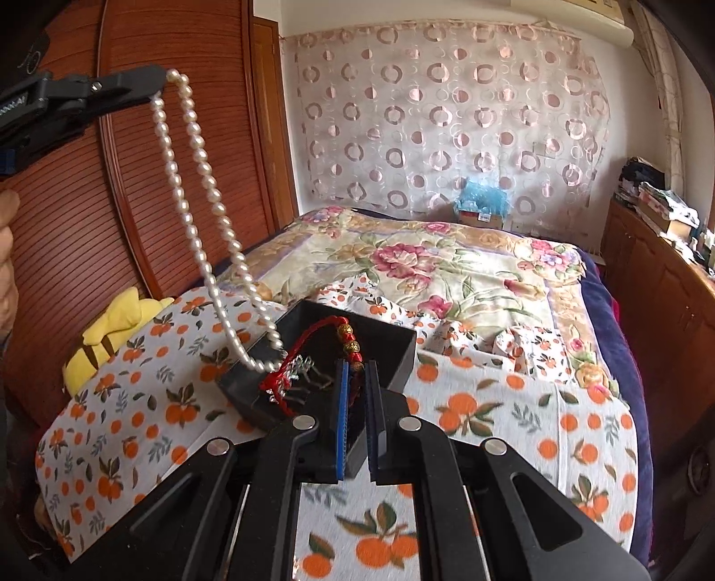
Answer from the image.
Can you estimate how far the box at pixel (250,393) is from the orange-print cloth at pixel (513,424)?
24.6 cm
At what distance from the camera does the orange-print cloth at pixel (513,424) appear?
20.2 cm
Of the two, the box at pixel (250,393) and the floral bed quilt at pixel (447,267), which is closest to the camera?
the box
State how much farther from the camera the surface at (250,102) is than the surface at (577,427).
75.2 cm
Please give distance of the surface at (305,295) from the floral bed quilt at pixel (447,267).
50.8 cm
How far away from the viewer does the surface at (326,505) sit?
16.7 cm
